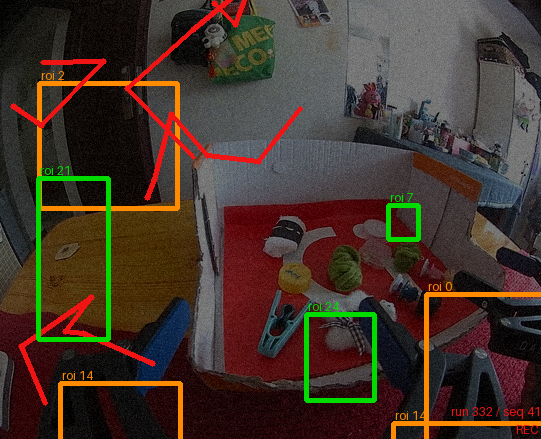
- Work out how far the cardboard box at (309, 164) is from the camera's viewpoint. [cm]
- 26.4 cm.
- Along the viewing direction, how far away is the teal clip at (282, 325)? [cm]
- 14.7 cm.
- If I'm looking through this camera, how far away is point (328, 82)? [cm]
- 108.6 cm.
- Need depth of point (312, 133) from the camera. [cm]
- 124.5 cm.
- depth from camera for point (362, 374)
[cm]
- 9.2 cm.
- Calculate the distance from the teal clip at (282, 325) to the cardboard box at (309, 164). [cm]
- 19.0 cm.
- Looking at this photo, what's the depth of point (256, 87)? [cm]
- 107.1 cm.
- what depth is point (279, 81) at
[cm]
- 106.4 cm.
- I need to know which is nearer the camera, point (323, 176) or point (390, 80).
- Point (323, 176).
